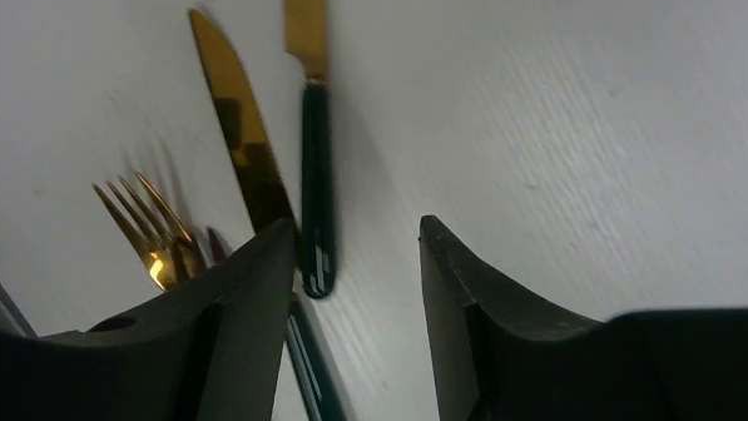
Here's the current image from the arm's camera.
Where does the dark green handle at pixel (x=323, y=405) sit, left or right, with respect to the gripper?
Left, no doubt.
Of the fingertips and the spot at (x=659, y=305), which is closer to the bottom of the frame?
The spot at (x=659, y=305) is nearer the bottom of the frame than the fingertips.
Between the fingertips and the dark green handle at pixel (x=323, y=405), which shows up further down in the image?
The dark green handle at pixel (x=323, y=405) is further down in the image.
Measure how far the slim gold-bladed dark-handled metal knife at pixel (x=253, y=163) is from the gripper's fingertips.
That's about 6.0 cm.
